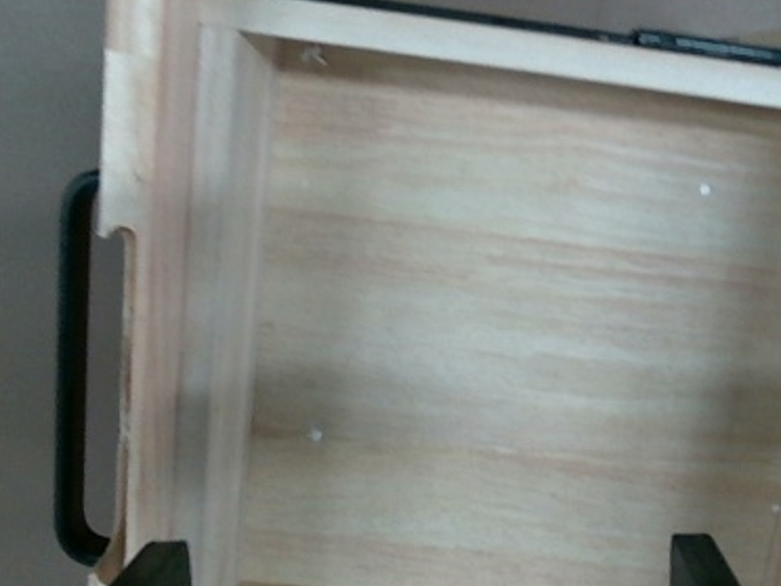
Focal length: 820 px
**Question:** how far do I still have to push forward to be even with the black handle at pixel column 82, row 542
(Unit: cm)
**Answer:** 15.5 centimeters

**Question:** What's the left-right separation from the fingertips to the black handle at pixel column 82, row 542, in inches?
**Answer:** left by 6.0 inches

